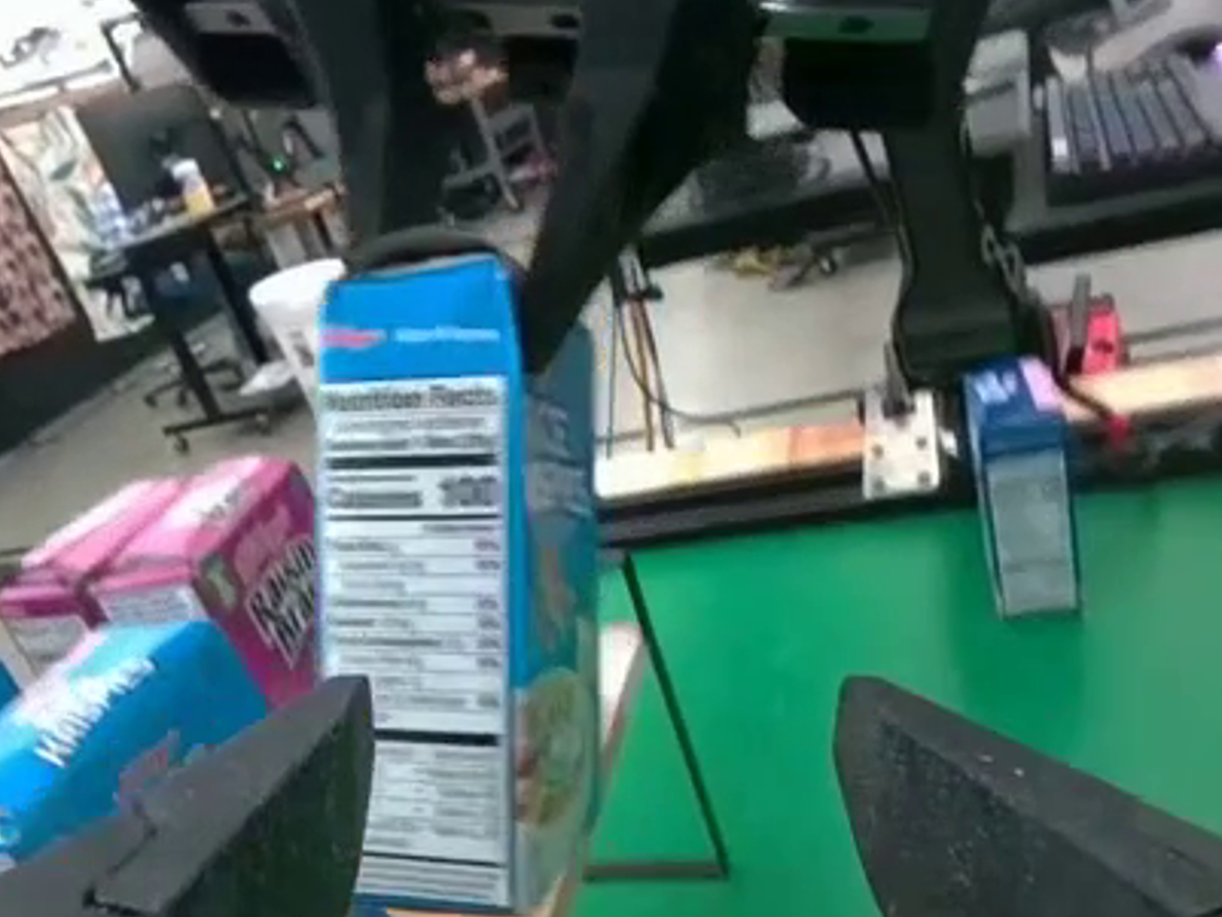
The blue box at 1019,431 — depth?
It's 50.4 centimeters away.
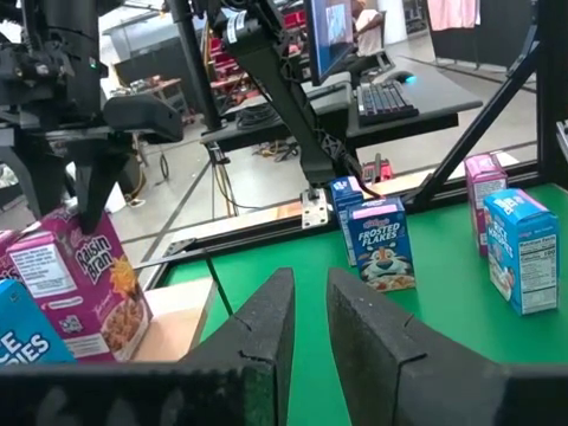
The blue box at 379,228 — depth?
It's 48.5 centimeters away.
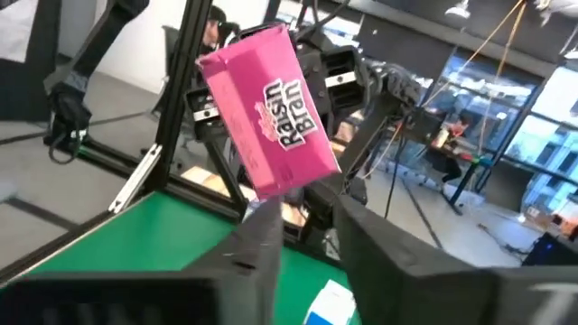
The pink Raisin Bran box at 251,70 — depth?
It's 12.4 centimeters away.
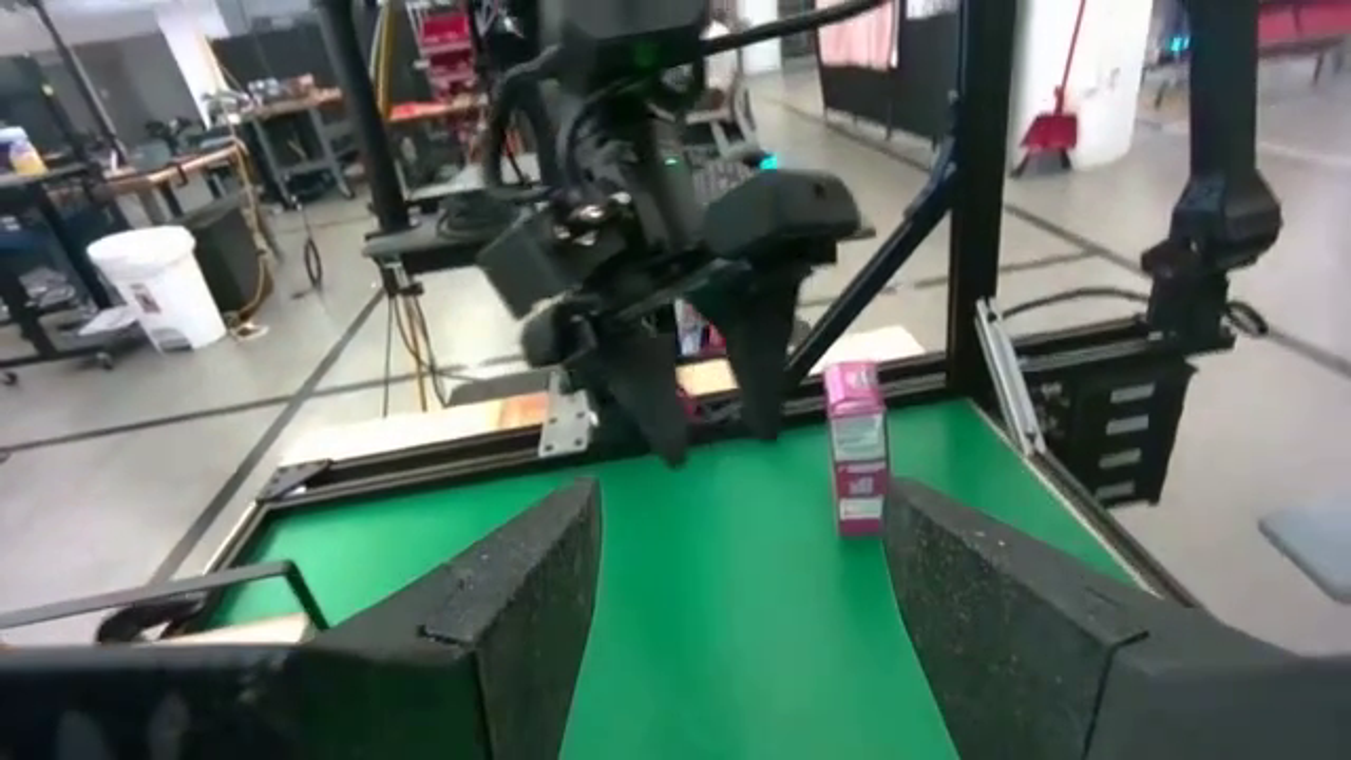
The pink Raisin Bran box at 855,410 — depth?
It's 49.3 centimeters away.
